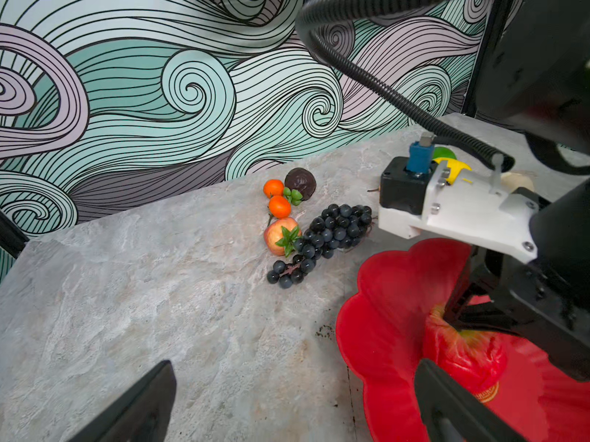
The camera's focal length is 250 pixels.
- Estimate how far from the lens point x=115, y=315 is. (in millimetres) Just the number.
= 351
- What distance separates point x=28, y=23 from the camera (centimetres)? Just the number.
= 39.1
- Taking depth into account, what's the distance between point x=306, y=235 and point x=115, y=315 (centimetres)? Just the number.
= 29.3
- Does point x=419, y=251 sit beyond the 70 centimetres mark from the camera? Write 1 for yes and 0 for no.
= 0
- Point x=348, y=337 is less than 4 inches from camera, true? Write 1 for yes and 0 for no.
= 0
